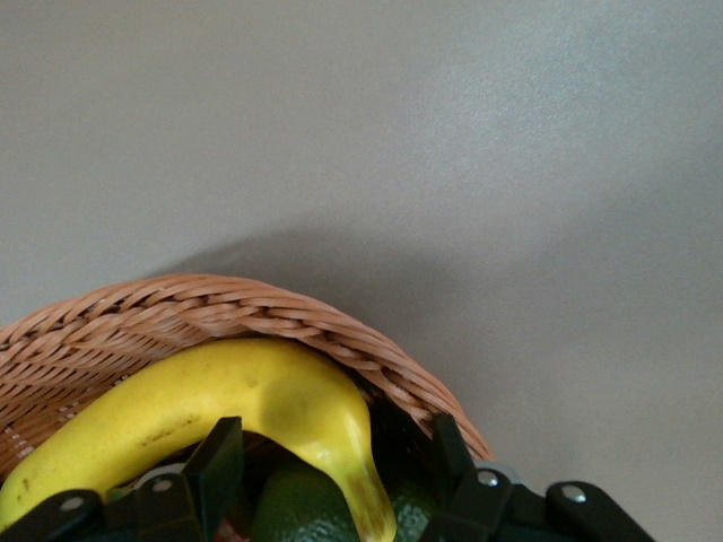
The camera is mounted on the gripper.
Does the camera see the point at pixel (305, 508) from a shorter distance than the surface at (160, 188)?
Yes
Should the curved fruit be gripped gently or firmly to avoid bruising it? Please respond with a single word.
Gently
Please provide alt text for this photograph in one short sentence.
A yellow banana and dark green produce rest in a woven basket on a plain grey surface, with black gripper fingers in the foreground.
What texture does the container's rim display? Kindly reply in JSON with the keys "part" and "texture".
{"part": "rim", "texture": "woven"}
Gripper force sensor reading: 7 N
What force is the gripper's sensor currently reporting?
7 N
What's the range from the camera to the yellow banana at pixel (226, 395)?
16.8 cm
